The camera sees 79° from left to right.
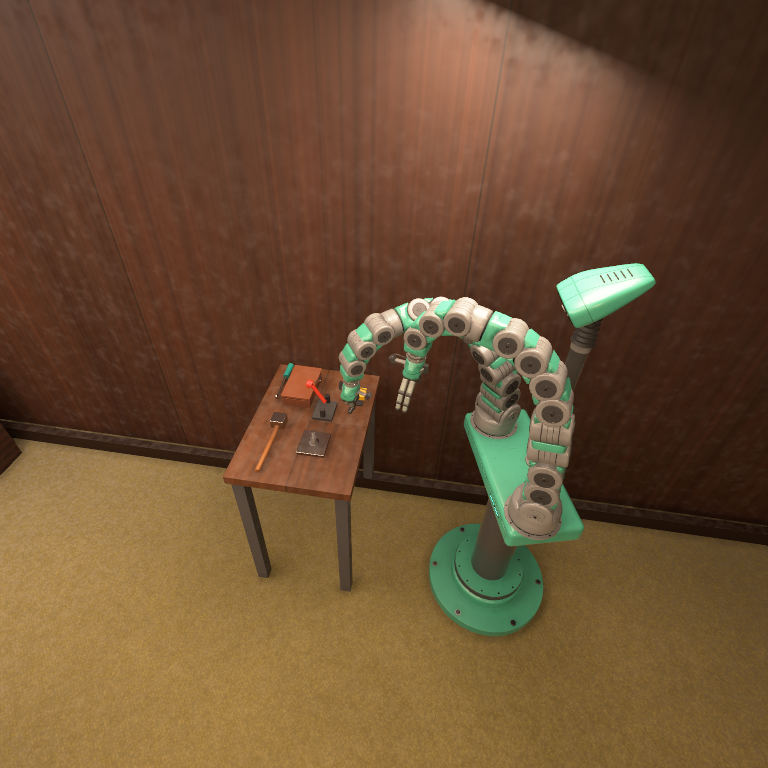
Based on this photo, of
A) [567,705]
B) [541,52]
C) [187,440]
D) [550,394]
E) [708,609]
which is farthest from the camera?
[187,440]

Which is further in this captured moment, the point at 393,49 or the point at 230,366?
the point at 230,366

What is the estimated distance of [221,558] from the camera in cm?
230.7

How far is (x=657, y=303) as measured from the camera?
5.973ft

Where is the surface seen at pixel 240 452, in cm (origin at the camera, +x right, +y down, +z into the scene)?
(-55.6, 26.5, 181.3)

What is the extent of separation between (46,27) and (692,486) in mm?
3320

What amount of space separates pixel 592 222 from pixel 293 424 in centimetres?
136.6

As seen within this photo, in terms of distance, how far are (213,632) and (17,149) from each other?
211.3cm

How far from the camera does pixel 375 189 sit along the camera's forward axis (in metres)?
1.700

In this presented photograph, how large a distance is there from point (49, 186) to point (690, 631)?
334.0 cm

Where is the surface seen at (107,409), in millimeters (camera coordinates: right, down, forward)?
(-1622, 150, 2746)

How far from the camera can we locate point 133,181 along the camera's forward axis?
1.817 meters

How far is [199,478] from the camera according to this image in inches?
105.02

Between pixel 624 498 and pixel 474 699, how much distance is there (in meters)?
1.345

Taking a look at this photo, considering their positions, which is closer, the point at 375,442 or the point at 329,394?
the point at 329,394

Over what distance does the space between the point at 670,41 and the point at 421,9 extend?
0.708 meters

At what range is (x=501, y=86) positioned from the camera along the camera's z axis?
1442 millimetres

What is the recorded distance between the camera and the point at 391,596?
86.25 inches

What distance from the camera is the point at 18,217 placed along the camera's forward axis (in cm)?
199.8

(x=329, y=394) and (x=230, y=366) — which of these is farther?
(x=230, y=366)

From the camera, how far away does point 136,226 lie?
194.2cm

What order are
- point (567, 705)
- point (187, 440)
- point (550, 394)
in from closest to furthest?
point (550, 394), point (567, 705), point (187, 440)

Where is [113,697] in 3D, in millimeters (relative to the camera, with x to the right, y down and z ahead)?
(-1071, 1241, 1853)
